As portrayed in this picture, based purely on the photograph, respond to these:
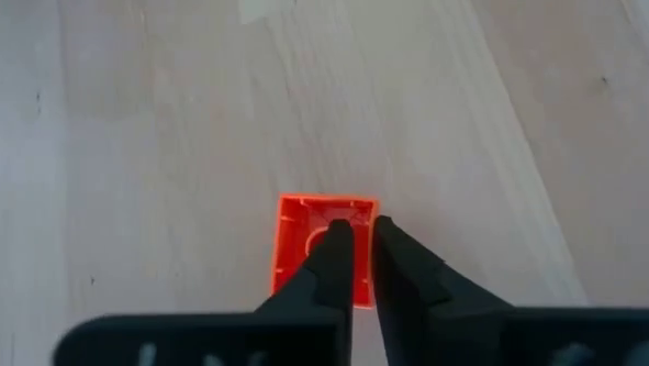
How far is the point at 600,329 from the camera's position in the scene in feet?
0.114

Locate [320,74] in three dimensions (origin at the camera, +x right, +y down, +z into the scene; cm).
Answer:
(-0.2, -4.1, 13.5)

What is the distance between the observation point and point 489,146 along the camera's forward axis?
4.63 inches

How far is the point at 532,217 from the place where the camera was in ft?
0.366

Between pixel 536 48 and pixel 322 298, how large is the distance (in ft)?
0.373

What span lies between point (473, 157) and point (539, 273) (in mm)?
41

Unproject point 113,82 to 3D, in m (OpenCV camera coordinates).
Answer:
(-0.091, -0.043, 0.155)

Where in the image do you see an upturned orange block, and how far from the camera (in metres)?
(294, 230), 0.109 metres

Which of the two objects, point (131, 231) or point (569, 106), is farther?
point (131, 231)

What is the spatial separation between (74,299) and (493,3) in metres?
0.194

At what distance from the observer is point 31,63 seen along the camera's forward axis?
0.549 ft

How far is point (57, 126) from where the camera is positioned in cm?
15.8

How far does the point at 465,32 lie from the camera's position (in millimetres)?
125

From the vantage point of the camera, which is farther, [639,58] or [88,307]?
[88,307]

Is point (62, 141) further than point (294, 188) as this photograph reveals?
Yes

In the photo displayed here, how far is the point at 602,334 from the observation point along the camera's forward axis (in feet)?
0.115

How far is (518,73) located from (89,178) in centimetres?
17.1

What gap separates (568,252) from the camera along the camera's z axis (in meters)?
0.108
